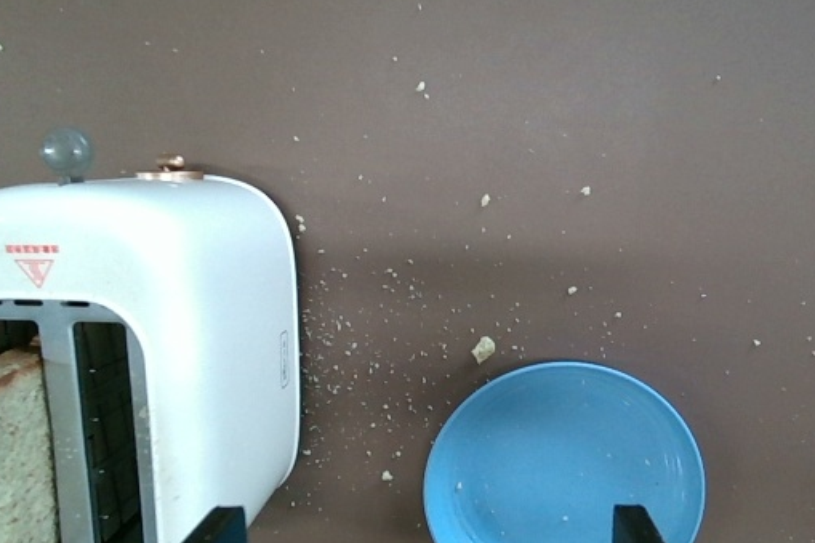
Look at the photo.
Query: So in this shot, is the toaster right or left of the slice?
Result: right
Query: Considering only down and up in the image, which one backs the gripper off from the toaster?
Result: down
Query: On the image's horizontal axis, does the toaster fall left or right of the blue plate at (x=556, y=444)?
Result: left
Query: Is a 500mm forward movement of the gripper going to overshoot the blue plate at (x=556, y=444) with the fingertips? (yes/no)
Result: yes
